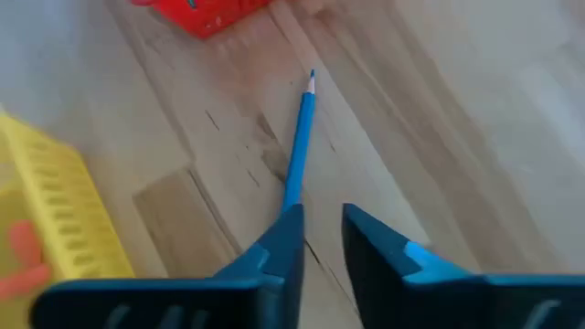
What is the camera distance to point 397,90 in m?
0.164

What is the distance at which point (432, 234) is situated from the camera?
15.2 cm

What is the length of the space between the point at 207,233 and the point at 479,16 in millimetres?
195

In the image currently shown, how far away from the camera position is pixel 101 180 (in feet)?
0.552

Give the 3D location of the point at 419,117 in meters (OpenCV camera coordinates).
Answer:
(0.065, -0.026, 0.161)

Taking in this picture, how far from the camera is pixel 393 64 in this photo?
16.6 centimetres

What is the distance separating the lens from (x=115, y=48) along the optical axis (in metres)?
0.179

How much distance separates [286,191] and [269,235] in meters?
0.080

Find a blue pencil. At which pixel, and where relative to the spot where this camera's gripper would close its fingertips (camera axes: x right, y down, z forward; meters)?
(300, 145), offset (-0.010, -0.029, 0.051)

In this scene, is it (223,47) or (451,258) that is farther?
(223,47)

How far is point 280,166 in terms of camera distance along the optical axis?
16.2 cm

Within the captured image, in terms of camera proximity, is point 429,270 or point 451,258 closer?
point 429,270

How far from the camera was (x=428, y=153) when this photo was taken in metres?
0.158

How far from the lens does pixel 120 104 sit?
0.571 feet

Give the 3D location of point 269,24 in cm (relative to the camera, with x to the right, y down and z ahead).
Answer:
(-1.8, -8.4, 17.5)

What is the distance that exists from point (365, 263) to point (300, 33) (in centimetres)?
14.1

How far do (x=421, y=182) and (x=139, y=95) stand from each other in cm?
16.8
